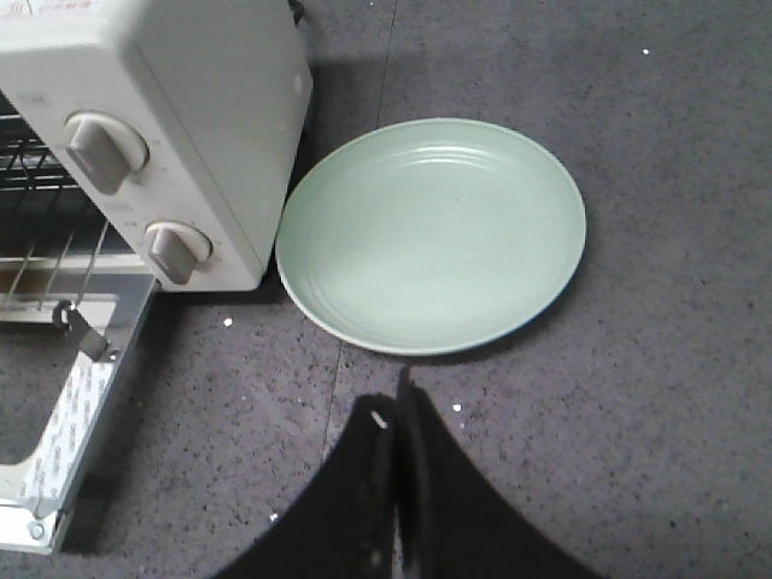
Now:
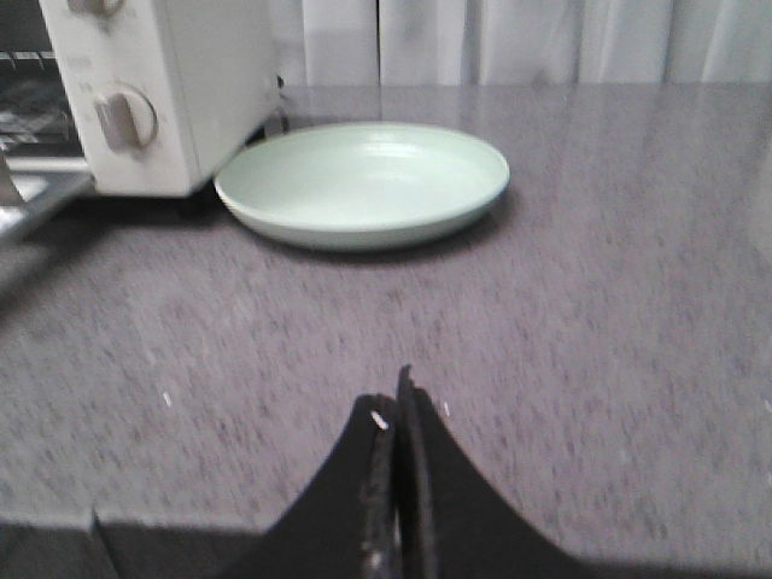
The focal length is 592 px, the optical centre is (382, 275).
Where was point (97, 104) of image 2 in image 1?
[151, 254]
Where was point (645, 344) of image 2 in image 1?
[724, 483]
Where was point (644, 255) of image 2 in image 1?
[730, 328]
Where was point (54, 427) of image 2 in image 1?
out of view
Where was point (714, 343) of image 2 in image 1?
out of view
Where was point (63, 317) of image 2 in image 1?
[180, 457]
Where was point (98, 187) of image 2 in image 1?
[164, 287]
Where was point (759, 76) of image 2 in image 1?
out of view
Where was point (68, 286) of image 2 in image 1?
[171, 407]
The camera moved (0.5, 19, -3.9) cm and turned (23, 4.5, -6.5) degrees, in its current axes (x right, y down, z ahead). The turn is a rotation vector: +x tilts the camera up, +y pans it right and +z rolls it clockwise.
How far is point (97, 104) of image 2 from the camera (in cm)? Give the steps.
Same point in image 1: (151, 254)
Lens distortion: small
Corrected for the turn = (151, 254) rotated by (-23, -4.5, 6.5) degrees = (69, 472)
Shift in y = 472 - 104 = 368 px
Pixels from centre = 472 - 275 = 197 px
Depth = (focal length · move down - pixels from centre · move ahead) / shift = (592 · 19 - 197 · (-3.9)) / 368 = (11248 - (-768.3)) / 368 = 12016.3 / 368 = 32.7 cm
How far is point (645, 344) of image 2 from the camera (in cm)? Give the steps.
Same point in image 1: (724, 483)
Lens distortion: small
Corrected for the turn = (724, 483) rotated by (-23, -4.5, 6.5) degrees = (704, 844)
Shift in y = 844 - 344 = 500 px
Pixels from centre = 844 - 275 = 569 px
Depth = (focal length · move down - pixels from centre · move ahead) / shift = (592 · 19 - 569 · (-3.9)) / 500 = (11248 - (-2219.1)) / 500 = 13467.1 / 500 = 26.9 cm
